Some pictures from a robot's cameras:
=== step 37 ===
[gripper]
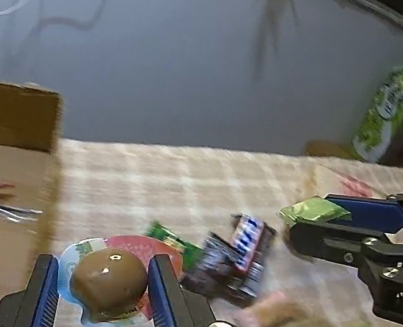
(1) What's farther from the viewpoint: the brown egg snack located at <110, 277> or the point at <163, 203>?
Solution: The point at <163, 203>.
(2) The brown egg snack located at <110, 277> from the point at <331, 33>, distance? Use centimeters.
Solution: Approx. 87.5 centimetres.
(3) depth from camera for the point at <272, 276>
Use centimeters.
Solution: Approx. 27.4 centimetres.
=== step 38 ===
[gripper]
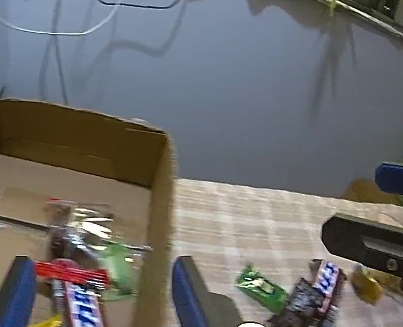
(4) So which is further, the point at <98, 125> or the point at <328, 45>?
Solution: The point at <328, 45>.
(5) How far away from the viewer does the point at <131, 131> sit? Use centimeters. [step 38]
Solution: Approx. 29.3 centimetres.
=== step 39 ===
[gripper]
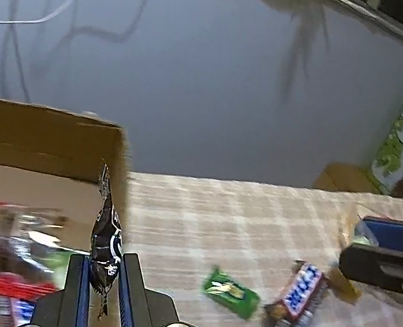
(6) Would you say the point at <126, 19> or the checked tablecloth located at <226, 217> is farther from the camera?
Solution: The point at <126, 19>.
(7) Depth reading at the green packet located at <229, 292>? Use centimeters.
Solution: Approx. 25.0 centimetres.
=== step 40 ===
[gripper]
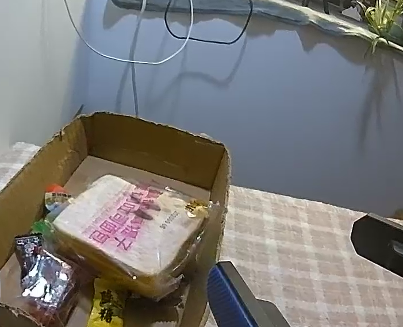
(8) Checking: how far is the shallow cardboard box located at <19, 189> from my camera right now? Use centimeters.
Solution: Approx. 26.8 centimetres.
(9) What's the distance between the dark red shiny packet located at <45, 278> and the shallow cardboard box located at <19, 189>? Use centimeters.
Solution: Approx. 9.2 centimetres.
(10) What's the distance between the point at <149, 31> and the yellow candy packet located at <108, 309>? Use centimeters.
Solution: Approx. 63.0 centimetres.
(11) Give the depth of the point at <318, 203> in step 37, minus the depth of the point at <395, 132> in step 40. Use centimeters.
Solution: -66.1 centimetres.
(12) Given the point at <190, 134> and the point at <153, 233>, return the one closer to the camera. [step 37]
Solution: The point at <153, 233>.
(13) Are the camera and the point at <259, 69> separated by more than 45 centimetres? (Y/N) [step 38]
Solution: Y.
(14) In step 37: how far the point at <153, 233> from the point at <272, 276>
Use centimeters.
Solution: Approx. 10.4 centimetres.
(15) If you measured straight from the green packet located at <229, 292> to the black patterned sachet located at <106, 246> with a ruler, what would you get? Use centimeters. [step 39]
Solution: Approx. 16.9 centimetres.
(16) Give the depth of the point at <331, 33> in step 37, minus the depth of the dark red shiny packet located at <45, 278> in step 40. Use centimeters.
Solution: 59.9 centimetres.
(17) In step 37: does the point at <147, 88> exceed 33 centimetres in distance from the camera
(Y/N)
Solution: Y.
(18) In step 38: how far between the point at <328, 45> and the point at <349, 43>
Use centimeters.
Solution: Approx. 6.0 centimetres.
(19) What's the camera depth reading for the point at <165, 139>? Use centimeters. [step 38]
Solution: Approx. 29.4 centimetres.
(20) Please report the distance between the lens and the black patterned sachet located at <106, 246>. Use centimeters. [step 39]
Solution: Approx. 10.5 centimetres.
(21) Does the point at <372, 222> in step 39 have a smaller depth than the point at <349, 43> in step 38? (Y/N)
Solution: Y.
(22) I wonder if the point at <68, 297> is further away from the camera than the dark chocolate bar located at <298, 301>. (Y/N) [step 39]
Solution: N.
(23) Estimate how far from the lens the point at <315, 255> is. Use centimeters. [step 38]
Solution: Approx. 32.9 centimetres.
